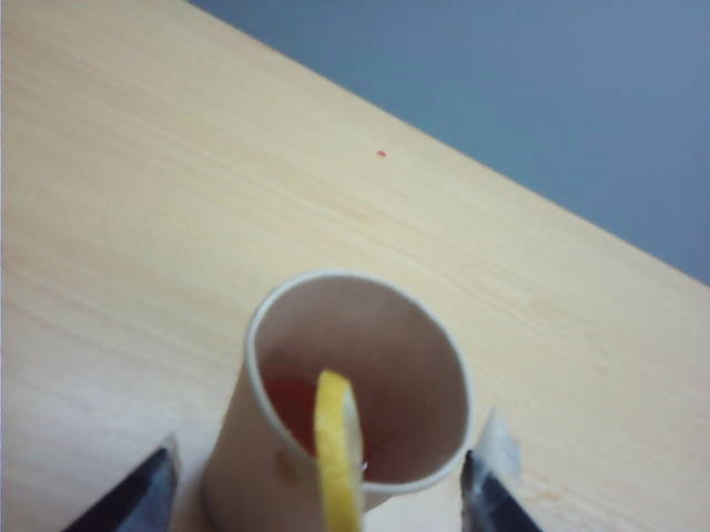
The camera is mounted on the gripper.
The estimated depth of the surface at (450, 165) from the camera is 0.495m.
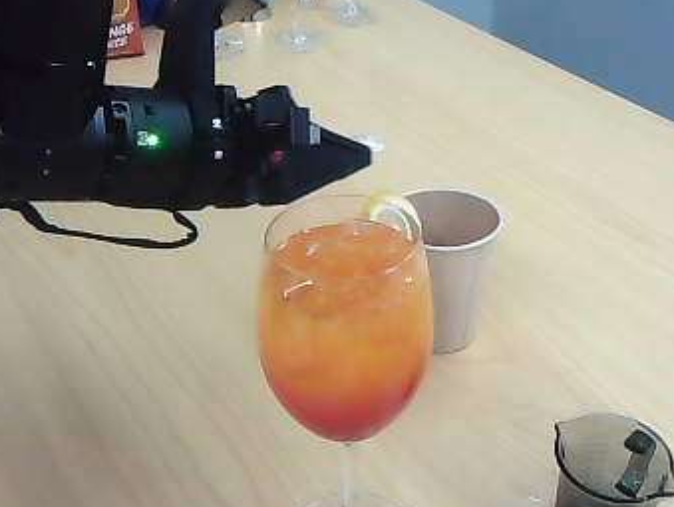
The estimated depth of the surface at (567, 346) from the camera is 0.611m.
